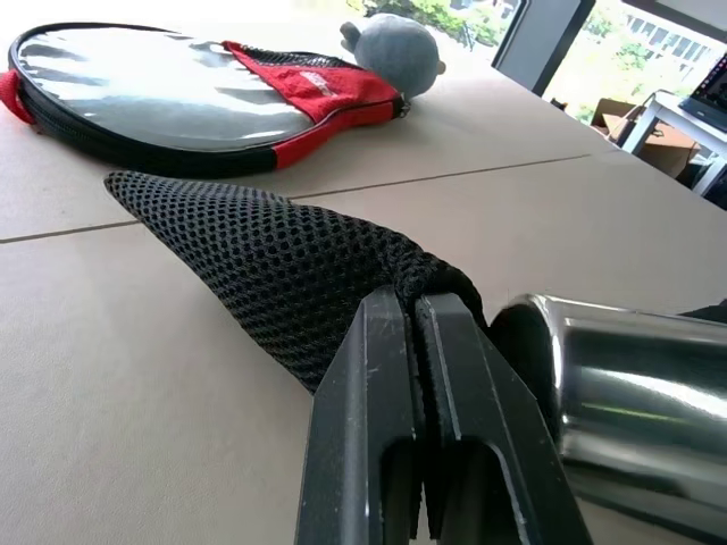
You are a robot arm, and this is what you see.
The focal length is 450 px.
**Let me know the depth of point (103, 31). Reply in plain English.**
I'd estimate 304 millimetres.

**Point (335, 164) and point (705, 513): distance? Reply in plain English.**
Just about 267 millimetres.

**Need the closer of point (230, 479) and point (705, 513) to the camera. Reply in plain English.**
Point (705, 513) is nearer.

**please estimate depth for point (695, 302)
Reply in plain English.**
310 millimetres or so.

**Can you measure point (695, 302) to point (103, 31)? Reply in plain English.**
It comes to 449 millimetres.

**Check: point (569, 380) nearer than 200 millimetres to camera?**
Yes

